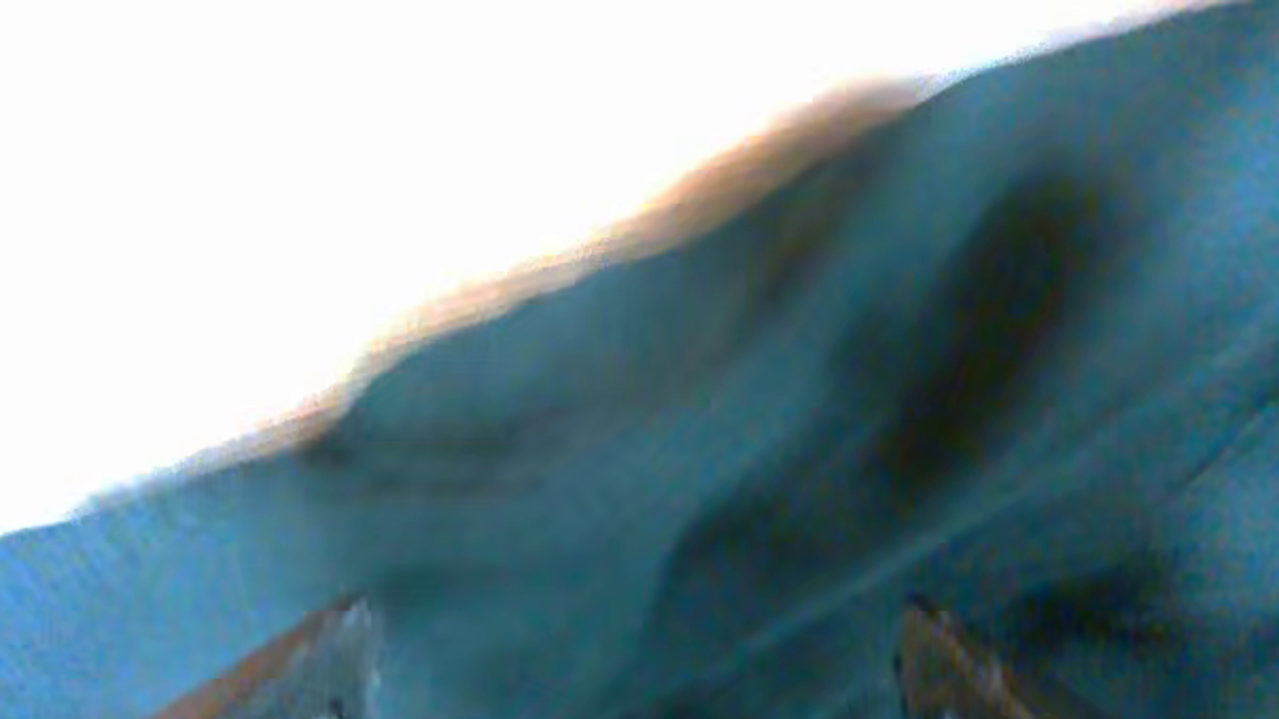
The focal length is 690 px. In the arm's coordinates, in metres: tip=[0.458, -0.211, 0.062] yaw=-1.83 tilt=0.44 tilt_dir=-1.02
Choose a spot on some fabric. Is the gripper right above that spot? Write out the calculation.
Fabric: pixel (978, 412)
Spot straight below the gripper: (549, 488)
Offset right in the image ≈ 0.109 m
Offset up in the image ≈ 0.015 m
Image right, in the arm's axes = (cos(yaw), sin(yaw)) = (cos(-1.83), sin(-1.83)) = (-0.256, -0.967)
Image up, in the arm's axes = (-sin(yaw), cos(yaw)) = (0.967, -0.256)
Move = offset right × image right + offset up × image up = 0.109 × (-0.256, -0.967) + 0.015 × (0.967, -0.256) = (-0.013, -0.109) m
New position = tip + move = (0.458, -0.211) + (-0.013, -0.109) = (0.445, -0.320) m
Distance to move = √((-0.013)² + (-0.109)²) = 0.110 m
Lined up (within 0.02 m)? 0.110 ≥ 0.02, so no
